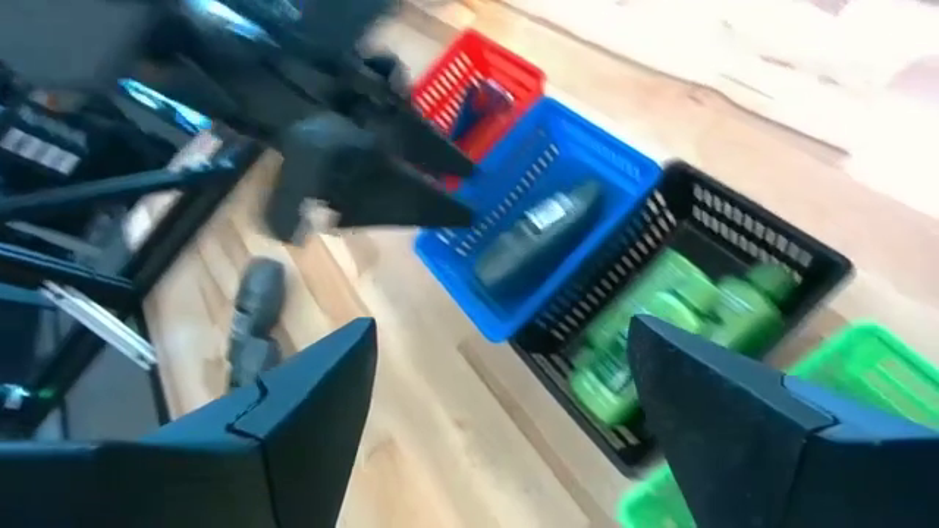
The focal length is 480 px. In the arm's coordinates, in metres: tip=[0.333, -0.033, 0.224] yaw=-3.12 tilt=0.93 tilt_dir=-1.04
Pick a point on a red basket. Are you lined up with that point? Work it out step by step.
Red basket: at (477, 90)
Spot straight below the gripper: (692, 424)
Gap right in the picture: about -0.125 m
Gap up in the picture: about 0.290 m
Picture right, in the arm's axes = (cos(yaw), sin(yaw)) = (cos(-3.12), sin(-3.12)) = (-1.000, -0.022)
Picture up, in the arm's axes = (-sin(yaw), cos(yaw)) = (0.022, -1.000)
Move = gap right * picture right + gap up * picture up = -0.125 * (-1.000, -0.022) + 0.290 * (0.022, -1.000) = (0.131, -0.287) m
Target = tip + move = (0.333, -0.033) + (0.131, -0.287) = (0.464, -0.320) m
Length of the move = sqrt(0.131^2 + (-0.287)^2) = 0.315 m
Lined up (within 0.02 m)? 0.315 >= 0.02, so no
